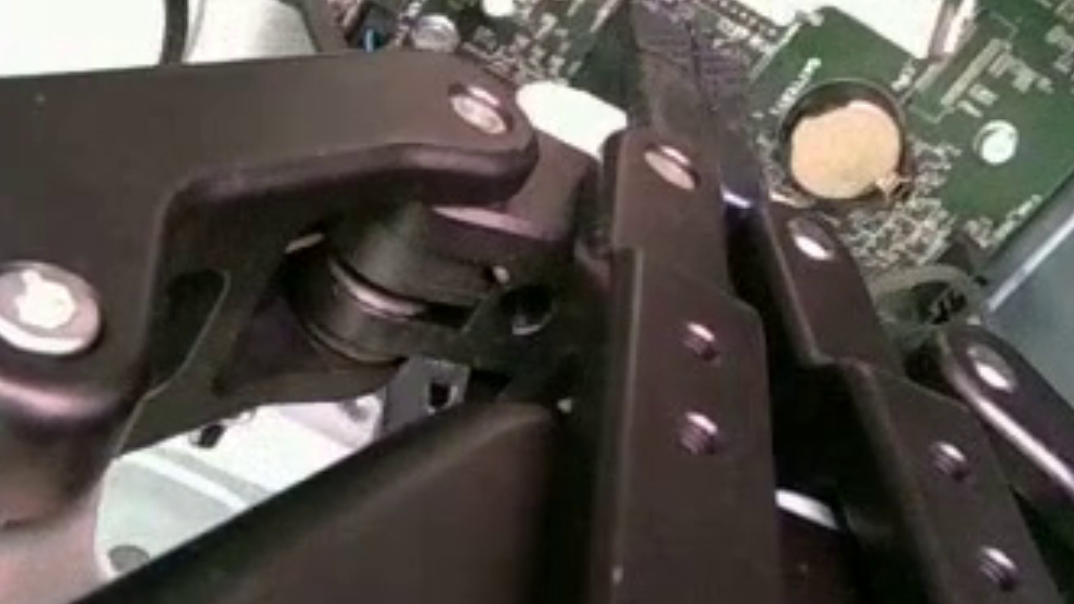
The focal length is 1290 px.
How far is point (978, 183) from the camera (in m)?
0.23
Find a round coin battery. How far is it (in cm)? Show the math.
Position in the image: (838, 147)
Endpoints: (780, 146), (906, 146)
Span in pixels = 906 - 780 = 126 px
True span ≈ 2.2 cm
Distance = focal length × true span / span in pixels = 1290 × 2.2 / 126 = 22.5 cm
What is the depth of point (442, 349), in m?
0.11
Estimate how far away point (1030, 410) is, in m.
0.12
